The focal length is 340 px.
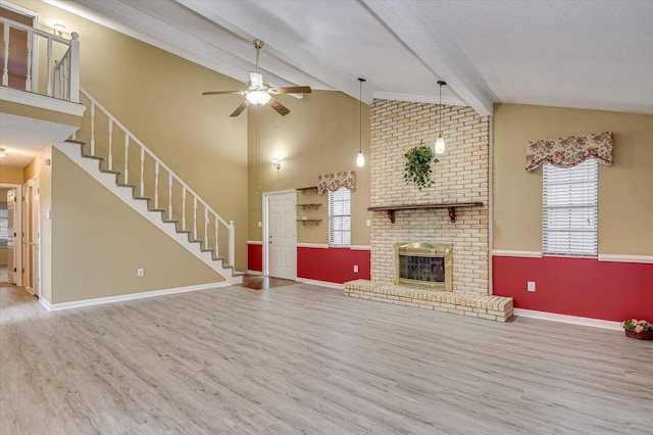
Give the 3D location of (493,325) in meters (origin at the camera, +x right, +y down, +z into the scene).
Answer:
(2.18, 1.41, 4.46)

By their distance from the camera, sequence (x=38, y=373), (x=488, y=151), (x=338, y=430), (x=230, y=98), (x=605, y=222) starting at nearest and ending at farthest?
(x=338, y=430) → (x=38, y=373) → (x=605, y=222) → (x=488, y=151) → (x=230, y=98)

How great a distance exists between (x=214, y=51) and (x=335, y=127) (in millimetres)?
2700

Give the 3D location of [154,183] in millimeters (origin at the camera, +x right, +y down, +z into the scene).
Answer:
(-3768, -749, 7480)

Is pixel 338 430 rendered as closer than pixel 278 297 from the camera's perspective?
Yes

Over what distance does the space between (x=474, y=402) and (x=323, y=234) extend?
16.5ft

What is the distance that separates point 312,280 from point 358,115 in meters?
3.60

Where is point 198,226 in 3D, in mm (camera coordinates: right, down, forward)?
(-3075, 208, 8195)

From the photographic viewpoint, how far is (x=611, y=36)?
2.47 metres

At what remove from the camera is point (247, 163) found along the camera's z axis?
30.1 feet

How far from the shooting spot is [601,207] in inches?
168

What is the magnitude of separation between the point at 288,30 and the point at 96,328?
14.2ft

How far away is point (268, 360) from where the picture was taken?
3297 mm

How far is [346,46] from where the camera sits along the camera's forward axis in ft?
13.4

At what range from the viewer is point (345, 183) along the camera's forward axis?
6.84 metres

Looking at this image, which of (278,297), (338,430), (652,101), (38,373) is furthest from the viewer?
(278,297)

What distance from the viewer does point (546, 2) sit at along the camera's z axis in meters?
2.24

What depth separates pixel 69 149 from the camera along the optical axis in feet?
17.4

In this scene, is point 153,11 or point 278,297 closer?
point 153,11

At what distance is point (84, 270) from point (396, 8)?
5800 mm

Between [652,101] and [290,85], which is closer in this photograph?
[652,101]

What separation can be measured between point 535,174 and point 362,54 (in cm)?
290

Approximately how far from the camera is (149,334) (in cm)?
409
